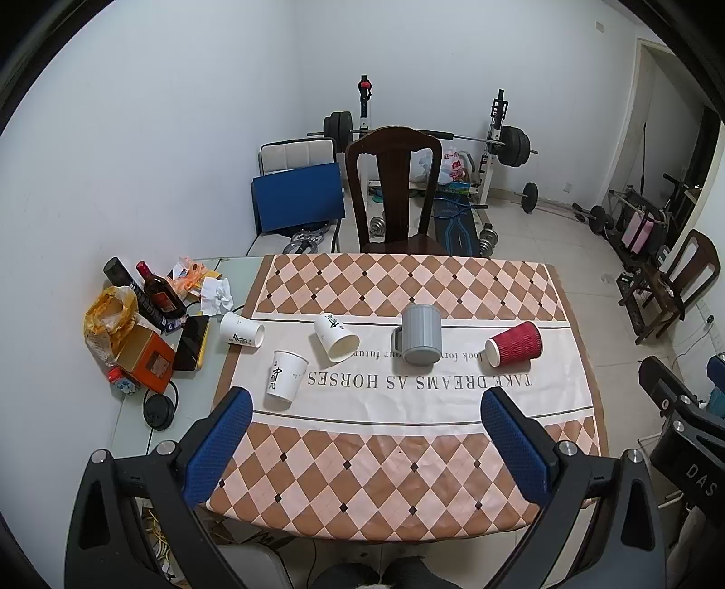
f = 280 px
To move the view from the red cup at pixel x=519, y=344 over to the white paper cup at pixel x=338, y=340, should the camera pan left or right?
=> Left.
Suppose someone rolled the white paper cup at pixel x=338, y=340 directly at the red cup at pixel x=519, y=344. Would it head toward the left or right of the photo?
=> Right.
